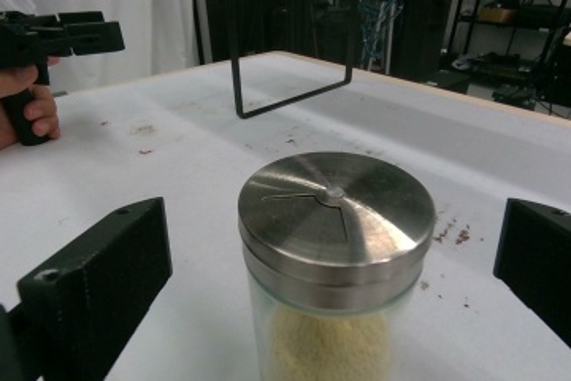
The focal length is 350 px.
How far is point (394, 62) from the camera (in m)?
2.407
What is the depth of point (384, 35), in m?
2.243
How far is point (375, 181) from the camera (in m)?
0.092
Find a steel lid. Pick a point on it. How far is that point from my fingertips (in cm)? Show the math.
Where the fingertips would meet: pixel (326, 209), depth ≈ 11.2 cm
Steel lid: pixel (338, 210), depth ≈ 8.3 cm
Forward = object depth - fingertip depth = 8.3 - 11.2 = -2.9 cm
Right of the fingertips ≈ 0.1 cm
Down from the fingertips ≈ -0.2 cm
Straight-line distance = sqrt(forward^2 + right^2 + down^2) = sqrt((-2.9)^2 + 0.1^2 + (-0.2)^2) = 2.9 cm
